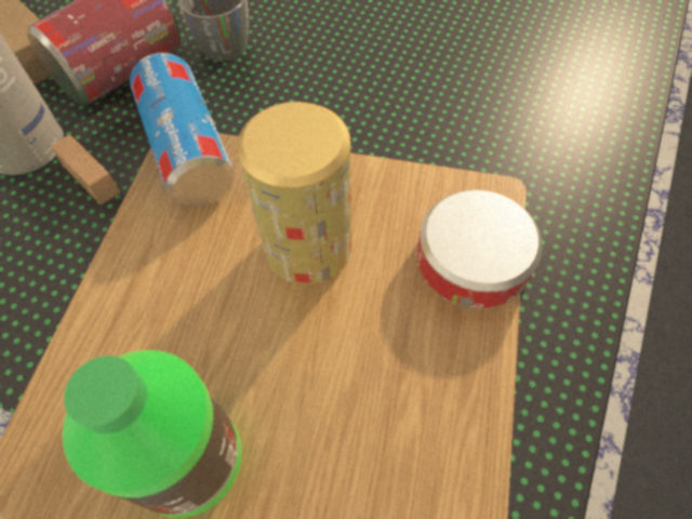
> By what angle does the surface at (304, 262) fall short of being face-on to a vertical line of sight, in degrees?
About 90°.
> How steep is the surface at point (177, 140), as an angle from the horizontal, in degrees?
About 11°.
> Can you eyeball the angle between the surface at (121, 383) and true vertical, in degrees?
About 90°.
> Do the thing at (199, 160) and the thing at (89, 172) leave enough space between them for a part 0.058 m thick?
No.
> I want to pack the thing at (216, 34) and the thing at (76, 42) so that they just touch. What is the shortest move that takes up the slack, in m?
About 0.007 m.
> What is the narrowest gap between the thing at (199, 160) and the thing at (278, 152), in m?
About 0.045 m.
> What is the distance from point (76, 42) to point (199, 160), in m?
About 0.164 m.
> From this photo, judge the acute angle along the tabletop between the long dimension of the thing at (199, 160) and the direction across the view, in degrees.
About 66°.
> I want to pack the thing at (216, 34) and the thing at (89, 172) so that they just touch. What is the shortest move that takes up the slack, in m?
About 0.148 m.
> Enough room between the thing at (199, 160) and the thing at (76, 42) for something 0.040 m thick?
No.
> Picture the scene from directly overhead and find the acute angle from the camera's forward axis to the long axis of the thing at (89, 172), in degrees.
About 43°.
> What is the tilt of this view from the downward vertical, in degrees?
About 31°.
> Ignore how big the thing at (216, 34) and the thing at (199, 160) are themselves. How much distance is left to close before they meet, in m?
About 0.041 m.
